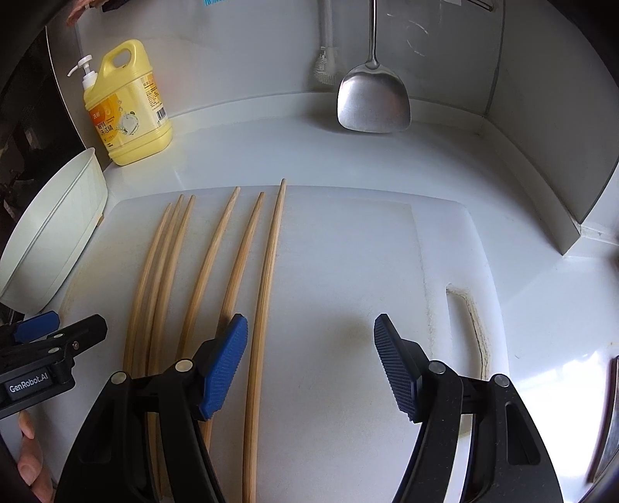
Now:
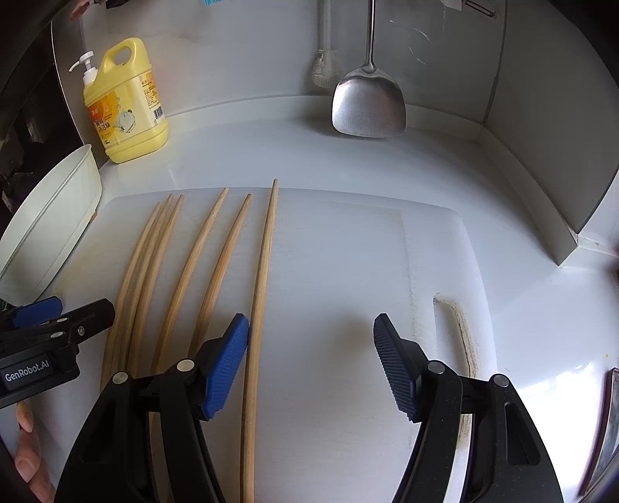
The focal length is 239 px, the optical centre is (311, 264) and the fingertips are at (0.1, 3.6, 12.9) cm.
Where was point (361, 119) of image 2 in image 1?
[367, 115]
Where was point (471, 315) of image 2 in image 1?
[481, 304]
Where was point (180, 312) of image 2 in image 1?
[200, 310]
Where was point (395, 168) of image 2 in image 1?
[402, 163]
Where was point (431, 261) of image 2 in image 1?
[442, 253]
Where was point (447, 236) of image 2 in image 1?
[455, 228]
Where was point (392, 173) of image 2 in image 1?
[399, 168]
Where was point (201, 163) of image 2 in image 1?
[208, 162]
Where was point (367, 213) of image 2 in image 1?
[378, 208]
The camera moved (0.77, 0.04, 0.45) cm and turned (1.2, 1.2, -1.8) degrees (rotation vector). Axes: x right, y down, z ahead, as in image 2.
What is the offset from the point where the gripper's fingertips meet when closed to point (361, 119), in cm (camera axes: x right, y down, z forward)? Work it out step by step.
In image 1: (367, 115)
Lens distortion: too large to triangulate
Depth by eye ≈ 25.3 cm
Right of the camera ≈ 6.3 cm
Down from the camera ≈ -18.0 cm
Offset = (right, down, depth) − fingertips = (6.3, -18.0, 25.3) − (0.1, 3.6, 12.9) = (6.2, -21.6, 12.4) cm
If I closed now, would that point be between the fingertips? no
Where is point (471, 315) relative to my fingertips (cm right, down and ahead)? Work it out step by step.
In image 1: (481, 304)
Lens distortion: too large to triangulate
Depth by eye ≈ 12.7 cm
Right of the camera ≈ 10.4 cm
Down from the camera ≈ 3.3 cm
Offset = (right, down, depth) − fingertips = (10.4, 3.3, 12.7) − (0.1, 3.6, 12.9) = (10.3, -0.3, -0.2) cm
If I closed now, would that point be between the fingertips? no
